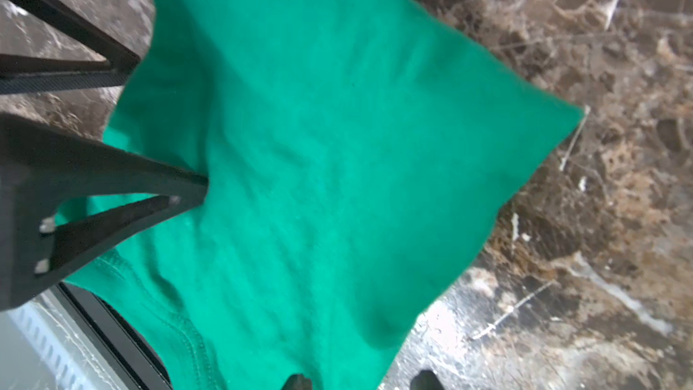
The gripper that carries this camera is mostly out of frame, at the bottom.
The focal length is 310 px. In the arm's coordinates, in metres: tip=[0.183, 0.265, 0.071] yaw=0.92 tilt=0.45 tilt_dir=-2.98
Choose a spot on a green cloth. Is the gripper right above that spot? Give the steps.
Green cloth: pixel (363, 135)
Spot straight below the gripper: (392, 326)
Gap right in the picture ≈ -0.015 m
Gap up in the picture ≈ 0.073 m
Picture right, in the arm's axes = (cos(yaw), sin(yaw)) = (cos(0.92), sin(0.92)) = (0.606, 0.796)
Picture up, in the arm's axes = (-sin(yaw), cos(yaw)) = (-0.796, 0.606)
Move = gap right * picture right + gap up * picture up = -0.015 * (0.606, 0.796) + 0.073 * (-0.796, 0.606) = (-0.067, 0.032) m
New position = tip + move = (0.183, 0.265) + (-0.067, 0.032) = (0.116, 0.297) m
Length of the move = sqrt((-0.067)^2 + 0.032^2) = 0.074 m
Lined up (within 0.02 m)? 0.074 >= 0.02, so no
